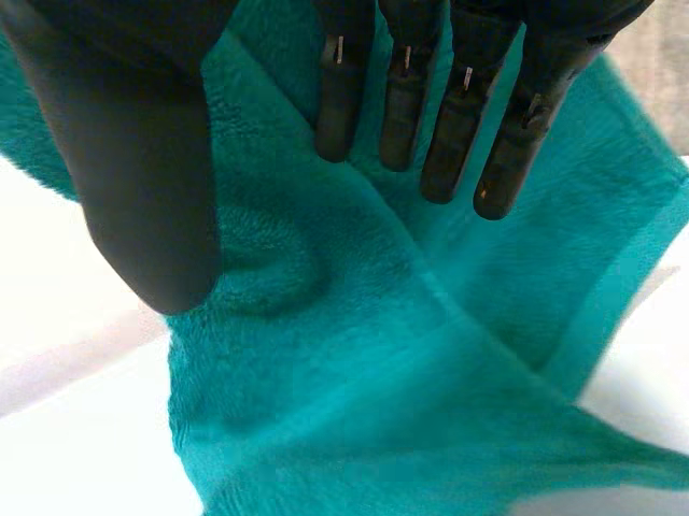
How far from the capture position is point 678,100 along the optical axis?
0.451 metres

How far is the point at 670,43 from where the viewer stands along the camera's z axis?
439 mm
